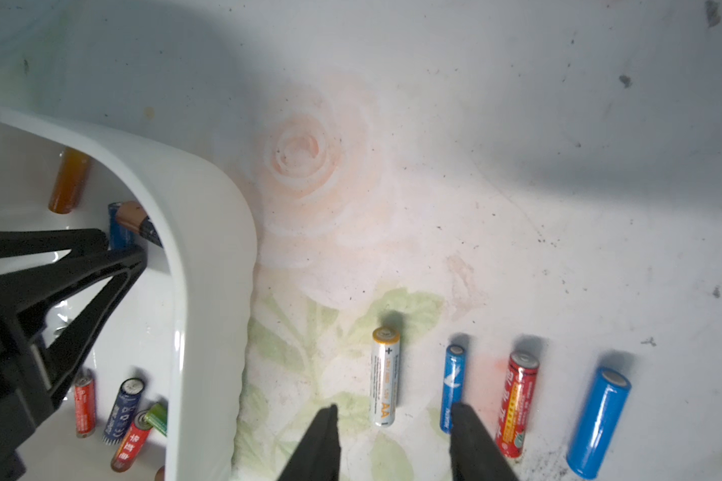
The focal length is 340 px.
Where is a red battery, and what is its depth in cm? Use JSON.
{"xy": [524, 365], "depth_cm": 16.0}
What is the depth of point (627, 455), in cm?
16.8
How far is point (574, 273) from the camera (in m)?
0.15
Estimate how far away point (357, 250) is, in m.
0.18
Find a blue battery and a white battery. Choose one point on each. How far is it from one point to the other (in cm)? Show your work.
Blue battery: at (611, 386), depth ≈ 15.1 cm
White battery: at (386, 338), depth ≈ 17.4 cm
Difference in the image plane ≈ 10.1 cm
Depth difference = 17.4 - 15.1 = 2.3 cm
Distance = √(difference in the image plane² + depth difference²) = √(10.1² + 2.3²) = 10.4 cm
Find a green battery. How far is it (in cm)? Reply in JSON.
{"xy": [157, 411], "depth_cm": 22.3}
